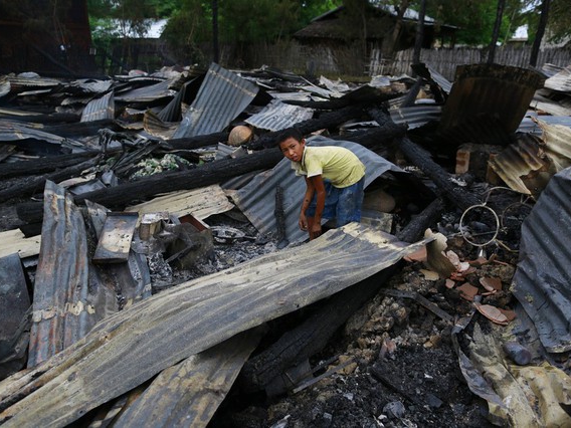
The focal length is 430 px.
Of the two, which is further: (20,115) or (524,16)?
(524,16)

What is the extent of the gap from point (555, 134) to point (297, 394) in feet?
12.6

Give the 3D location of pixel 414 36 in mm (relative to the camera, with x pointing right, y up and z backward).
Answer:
(6724, 9230, -22445)

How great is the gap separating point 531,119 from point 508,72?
94 cm

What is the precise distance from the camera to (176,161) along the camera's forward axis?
6391 millimetres

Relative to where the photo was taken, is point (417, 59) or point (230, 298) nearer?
point (230, 298)

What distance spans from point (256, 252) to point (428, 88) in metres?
5.43

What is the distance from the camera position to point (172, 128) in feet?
27.1

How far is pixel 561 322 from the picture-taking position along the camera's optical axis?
8.49ft

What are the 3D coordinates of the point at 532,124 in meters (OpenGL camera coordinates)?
(3.16, 1.15, -5.48)

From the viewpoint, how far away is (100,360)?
2370 millimetres

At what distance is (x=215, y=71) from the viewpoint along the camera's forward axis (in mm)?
8248

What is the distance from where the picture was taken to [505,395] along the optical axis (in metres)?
2.30

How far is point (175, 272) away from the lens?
162 inches

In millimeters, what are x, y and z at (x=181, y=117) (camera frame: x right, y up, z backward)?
(-2057, 1920, -8657)

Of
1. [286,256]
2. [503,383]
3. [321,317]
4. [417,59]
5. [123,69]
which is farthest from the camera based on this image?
[123,69]

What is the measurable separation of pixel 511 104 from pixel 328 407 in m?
4.30

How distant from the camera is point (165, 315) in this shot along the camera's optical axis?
2.64m

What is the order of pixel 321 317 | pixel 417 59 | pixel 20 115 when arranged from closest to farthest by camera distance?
pixel 321 317 < pixel 20 115 < pixel 417 59

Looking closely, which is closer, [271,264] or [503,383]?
[503,383]

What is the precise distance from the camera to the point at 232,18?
22139 millimetres

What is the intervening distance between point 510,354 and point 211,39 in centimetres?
2255

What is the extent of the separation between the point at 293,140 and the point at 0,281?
2.40m
